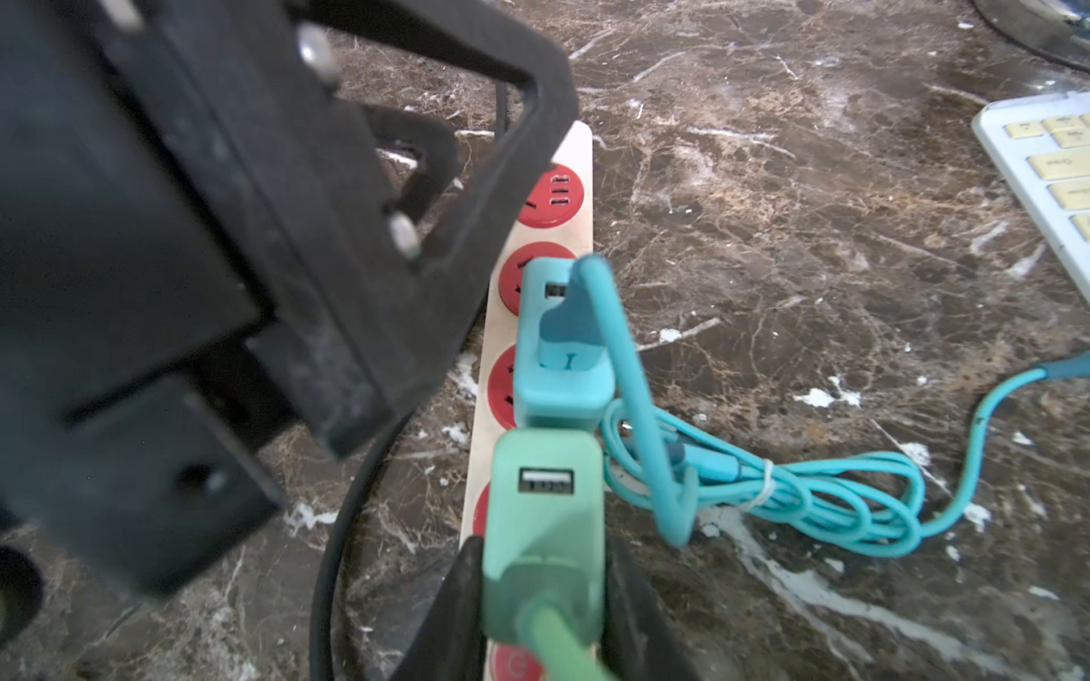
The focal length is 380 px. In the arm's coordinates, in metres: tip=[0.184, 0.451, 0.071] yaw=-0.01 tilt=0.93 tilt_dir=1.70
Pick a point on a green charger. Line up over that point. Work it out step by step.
Green charger: at (546, 506)
Going straight down, the gripper lands at: (545, 555)
Error right in the image ≈ 0.004 m
Error up in the image ≈ 0.009 m
Image right, in the arm's axes = (cos(yaw), sin(yaw)) = (cos(-0.01), sin(-0.01)) = (1.000, -0.010)
Image up, in the arm's axes = (-sin(yaw), cos(yaw)) = (0.010, 1.000)
Move = error right × image right + error up × image up = 0.004 × (1.000, -0.010) + 0.009 × (0.010, 1.000) = (0.004, 0.009) m
Goal = tip + move = (0.184, 0.451) + (0.004, 0.009) = (0.188, 0.460) m
Length of the move = √(0.004² + 0.009²) = 0.010 m
Lined up to begin with (within 0.02 m)? 0.010 < 0.02, so yes
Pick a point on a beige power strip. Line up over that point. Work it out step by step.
Beige power strip: at (574, 170)
Going straight down, the gripper lands at: (545, 555)
Error right in the image ≈ 0.008 m
Error up in the image ≈ 0.155 m
Image right, in the arm's axes = (cos(yaw), sin(yaw)) = (cos(-0.01), sin(-0.01)) = (1.000, -0.010)
Image up, in the arm's axes = (-sin(yaw), cos(yaw)) = (0.010, 1.000)
Move = error right × image right + error up × image up = 0.008 × (1.000, -0.010) + 0.155 × (0.010, 1.000) = (0.010, 0.155) m
Goal = tip + move = (0.184, 0.451) + (0.010, 0.155) = (0.194, 0.606) m
Length of the move = √(0.010² + 0.155²) = 0.155 m
Lined up to begin with (within 0.02 m)? 0.155 ≥ 0.02, so no
